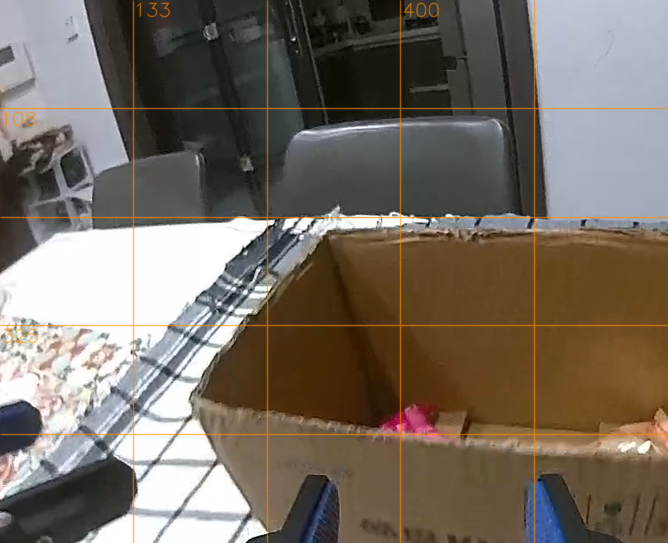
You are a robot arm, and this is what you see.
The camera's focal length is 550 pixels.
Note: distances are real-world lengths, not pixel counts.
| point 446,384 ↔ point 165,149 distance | 204.5 cm |
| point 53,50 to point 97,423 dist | 211.4 cm |
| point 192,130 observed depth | 203.1 cm |
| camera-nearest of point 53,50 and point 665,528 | point 665,528 |
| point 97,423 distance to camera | 48.7 cm |
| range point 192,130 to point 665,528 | 210.1 cm |
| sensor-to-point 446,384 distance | 34.5 cm |
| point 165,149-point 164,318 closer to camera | point 164,318 |
